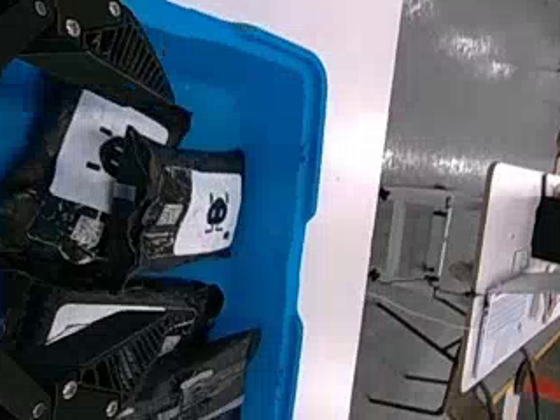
The estimated depth of the spot at (375, 259) from the camera is 182.1 cm.
Seen from the camera, of the spot at (487, 67) and the spot at (506, 380) the further one is the spot at (506, 380).
Between the spot at (182, 179) and the spot at (238, 349), the one closer to the camera is the spot at (182, 179).
